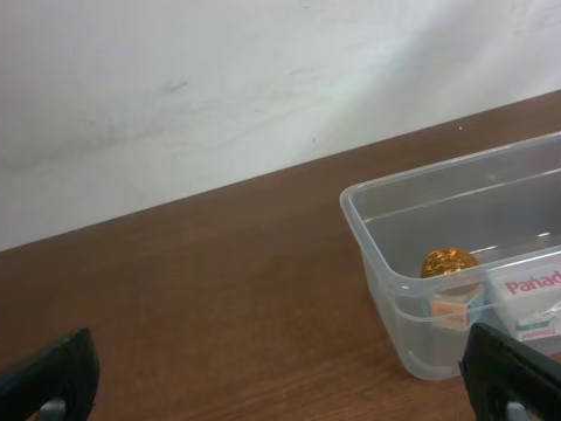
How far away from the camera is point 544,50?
24.12 inches

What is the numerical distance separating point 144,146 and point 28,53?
18.5 centimetres

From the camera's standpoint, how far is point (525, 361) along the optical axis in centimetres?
7.2

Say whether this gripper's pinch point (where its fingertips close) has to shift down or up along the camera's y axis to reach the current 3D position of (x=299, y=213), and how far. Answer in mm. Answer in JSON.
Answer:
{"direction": "up", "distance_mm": 30}

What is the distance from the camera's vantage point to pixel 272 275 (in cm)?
40.2

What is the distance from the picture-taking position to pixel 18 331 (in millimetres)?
423

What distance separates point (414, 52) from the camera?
1.918 feet

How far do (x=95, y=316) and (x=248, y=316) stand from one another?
0.597ft

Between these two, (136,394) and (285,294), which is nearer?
(136,394)

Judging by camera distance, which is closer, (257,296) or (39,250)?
(257,296)

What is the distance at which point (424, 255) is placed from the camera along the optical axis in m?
0.346

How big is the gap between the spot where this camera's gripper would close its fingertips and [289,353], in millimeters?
230

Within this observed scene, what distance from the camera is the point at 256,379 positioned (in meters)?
0.295

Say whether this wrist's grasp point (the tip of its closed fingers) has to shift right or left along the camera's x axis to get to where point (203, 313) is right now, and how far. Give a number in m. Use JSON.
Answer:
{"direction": "left", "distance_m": 0.076}

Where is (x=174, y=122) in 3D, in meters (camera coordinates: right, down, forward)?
(-0.159, -0.132, 0.570)

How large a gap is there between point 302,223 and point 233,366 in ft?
0.688

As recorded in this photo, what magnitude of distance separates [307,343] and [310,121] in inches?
15.23

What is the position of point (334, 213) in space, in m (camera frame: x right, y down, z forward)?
(0.068, 0.004, 0.477)

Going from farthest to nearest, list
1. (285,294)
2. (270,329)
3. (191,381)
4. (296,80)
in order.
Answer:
1. (296,80)
2. (285,294)
3. (270,329)
4. (191,381)

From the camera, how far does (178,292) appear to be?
41.6cm

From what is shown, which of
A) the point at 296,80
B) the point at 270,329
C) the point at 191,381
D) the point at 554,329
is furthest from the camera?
the point at 296,80

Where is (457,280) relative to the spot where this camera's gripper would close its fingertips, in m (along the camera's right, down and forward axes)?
(0.100, 0.005, 0.117)

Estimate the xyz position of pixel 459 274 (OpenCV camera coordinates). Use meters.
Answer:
(0.102, 0.036, 0.213)

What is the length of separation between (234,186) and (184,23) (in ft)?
0.809

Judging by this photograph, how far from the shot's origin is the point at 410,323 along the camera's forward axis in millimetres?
228

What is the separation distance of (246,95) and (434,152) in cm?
29.2
